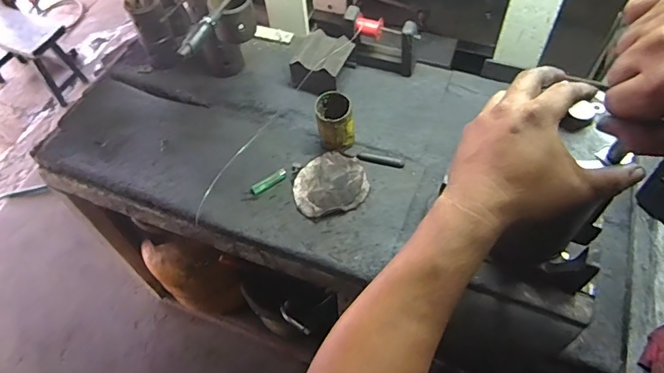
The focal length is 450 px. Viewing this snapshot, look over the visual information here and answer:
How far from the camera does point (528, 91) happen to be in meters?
0.394

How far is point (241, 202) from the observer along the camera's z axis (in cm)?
93.3

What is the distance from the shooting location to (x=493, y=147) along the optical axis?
37.4cm

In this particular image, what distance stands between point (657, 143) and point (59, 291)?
198.8 cm

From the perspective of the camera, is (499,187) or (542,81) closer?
(499,187)

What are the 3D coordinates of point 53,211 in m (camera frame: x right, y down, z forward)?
(-1.158, 0.104, 1.873)

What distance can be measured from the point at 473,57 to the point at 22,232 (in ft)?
6.095

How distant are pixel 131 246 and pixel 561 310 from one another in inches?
47.11

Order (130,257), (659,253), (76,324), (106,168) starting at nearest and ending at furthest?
(659,253) < (106,168) < (130,257) < (76,324)

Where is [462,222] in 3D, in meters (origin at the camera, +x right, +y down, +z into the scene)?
(0.107, 0.029, 0.369)

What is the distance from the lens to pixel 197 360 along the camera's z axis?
60.78 inches

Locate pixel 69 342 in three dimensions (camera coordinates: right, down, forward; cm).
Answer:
(-94.5, 56.1, 162.0)

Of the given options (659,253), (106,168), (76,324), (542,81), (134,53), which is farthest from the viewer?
(76,324)

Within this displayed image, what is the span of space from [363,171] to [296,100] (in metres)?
0.268

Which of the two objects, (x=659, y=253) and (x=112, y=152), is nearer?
(x=659, y=253)

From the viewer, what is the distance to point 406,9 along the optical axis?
1778mm

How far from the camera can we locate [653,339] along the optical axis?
69.6cm

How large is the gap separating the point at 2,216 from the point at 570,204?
2218 mm

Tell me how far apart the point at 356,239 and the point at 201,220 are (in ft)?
1.043

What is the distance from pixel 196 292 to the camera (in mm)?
1291

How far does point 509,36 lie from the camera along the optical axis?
110.6cm

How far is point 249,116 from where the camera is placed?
1054 millimetres
